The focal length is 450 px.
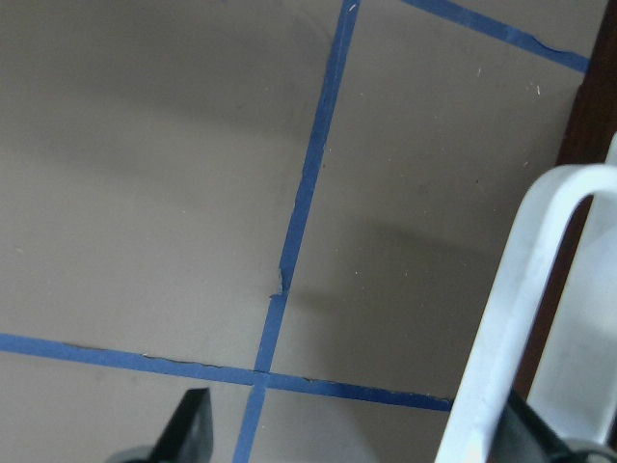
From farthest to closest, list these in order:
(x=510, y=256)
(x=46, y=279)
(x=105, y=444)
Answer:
(x=105, y=444) → (x=46, y=279) → (x=510, y=256)

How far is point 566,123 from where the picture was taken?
0.973 feet

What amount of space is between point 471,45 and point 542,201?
0.549 ft

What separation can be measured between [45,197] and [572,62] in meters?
0.329

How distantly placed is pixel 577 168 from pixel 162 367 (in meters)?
0.234

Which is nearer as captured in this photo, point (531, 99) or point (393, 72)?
point (393, 72)

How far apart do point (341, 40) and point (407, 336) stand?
0.189 meters

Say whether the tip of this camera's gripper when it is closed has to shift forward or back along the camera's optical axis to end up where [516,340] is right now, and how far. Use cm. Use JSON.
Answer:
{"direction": "back", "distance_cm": 2.3}

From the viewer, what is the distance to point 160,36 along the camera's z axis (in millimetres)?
235

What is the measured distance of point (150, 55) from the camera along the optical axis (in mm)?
235

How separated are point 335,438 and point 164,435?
206mm

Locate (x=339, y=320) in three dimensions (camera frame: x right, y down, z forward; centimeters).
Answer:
(1.6, 5.8, 28.3)

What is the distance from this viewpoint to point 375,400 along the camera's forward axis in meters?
0.297

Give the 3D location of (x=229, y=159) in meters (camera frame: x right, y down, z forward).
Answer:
(-0.048, -0.039, 0.253)

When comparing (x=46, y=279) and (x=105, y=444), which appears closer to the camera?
(x=46, y=279)

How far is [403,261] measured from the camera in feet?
0.939

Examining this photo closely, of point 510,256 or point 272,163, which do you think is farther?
point 272,163

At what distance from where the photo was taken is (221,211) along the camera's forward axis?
10.08 inches

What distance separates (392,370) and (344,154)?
0.146m

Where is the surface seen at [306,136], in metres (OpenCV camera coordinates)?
(-0.005, -0.054, 0.260)

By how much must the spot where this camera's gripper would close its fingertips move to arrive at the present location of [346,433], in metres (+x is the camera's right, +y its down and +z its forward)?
(0.011, 0.076, 0.137)

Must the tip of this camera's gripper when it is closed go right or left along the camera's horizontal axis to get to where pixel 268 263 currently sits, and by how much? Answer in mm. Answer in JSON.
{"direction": "left", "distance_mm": 38}

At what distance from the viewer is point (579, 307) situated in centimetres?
16.7

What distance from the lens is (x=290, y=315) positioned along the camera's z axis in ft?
0.903

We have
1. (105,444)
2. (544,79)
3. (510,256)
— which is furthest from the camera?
(544,79)

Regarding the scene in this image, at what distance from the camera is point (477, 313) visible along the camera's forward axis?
11.98 inches

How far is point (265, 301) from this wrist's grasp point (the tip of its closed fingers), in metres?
0.119
